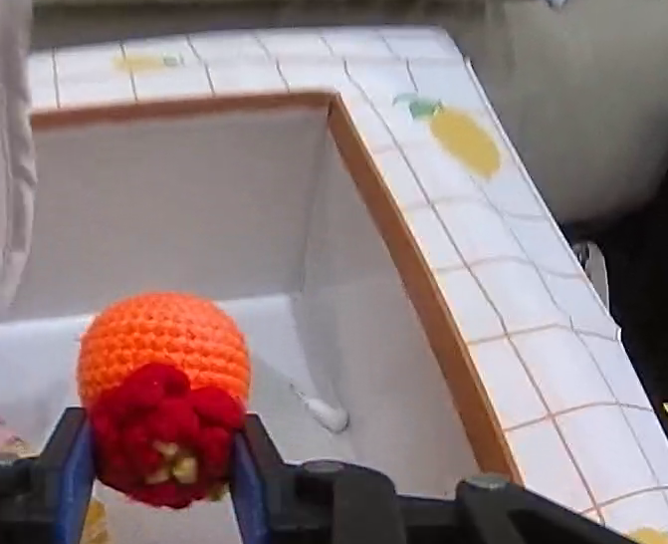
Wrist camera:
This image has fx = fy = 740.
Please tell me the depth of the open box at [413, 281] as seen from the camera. 22.5 cm
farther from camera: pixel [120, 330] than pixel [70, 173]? Nope
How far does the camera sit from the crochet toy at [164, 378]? 13.0 cm
